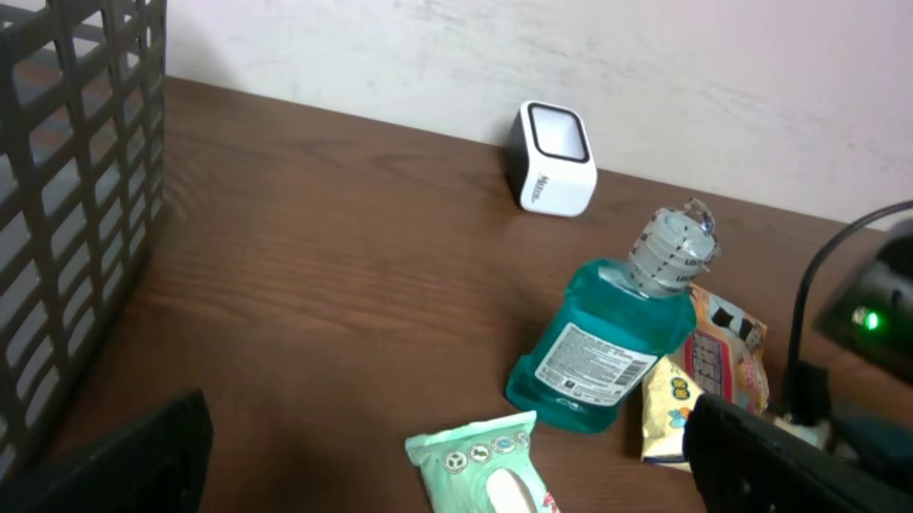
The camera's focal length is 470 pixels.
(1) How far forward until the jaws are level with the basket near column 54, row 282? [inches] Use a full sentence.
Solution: The fingertips would draw even with the basket near column 54, row 282 after a forward move of 3.7 inches.
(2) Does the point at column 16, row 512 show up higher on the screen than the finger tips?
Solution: No.
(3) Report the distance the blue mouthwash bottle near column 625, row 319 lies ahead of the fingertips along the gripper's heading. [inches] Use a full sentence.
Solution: Along where the gripper points, the separation between its tips and the blue mouthwash bottle near column 625, row 319 is 5.8 inches.
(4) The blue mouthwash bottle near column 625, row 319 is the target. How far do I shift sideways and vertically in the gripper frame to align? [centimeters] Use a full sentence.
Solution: The sideways and vertical offset from the gripper's axis to the blue mouthwash bottle near column 625, row 319 is 9.3 centimeters right and 7.4 centimeters down.
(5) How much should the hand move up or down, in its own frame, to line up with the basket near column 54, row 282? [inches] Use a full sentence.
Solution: The up/down move of the end effector in its own frame that lines it up with the basket near column 54, row 282 is 0.8 inches down.
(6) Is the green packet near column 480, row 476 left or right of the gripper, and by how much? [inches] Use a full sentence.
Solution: To line the gripper up with the green packet near column 480, row 476, it needs to move 0.4 inches right.
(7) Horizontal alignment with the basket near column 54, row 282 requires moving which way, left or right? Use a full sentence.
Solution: To grasp the basket near column 54, row 282, the jaws have to slide left.
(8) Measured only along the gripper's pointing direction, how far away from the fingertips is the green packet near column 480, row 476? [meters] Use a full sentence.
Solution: Only counting the approach direction, the green packet near column 480, row 476 is forward of the fingertip plane by 0.103 meters.
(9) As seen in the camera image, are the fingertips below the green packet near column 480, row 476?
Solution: No.
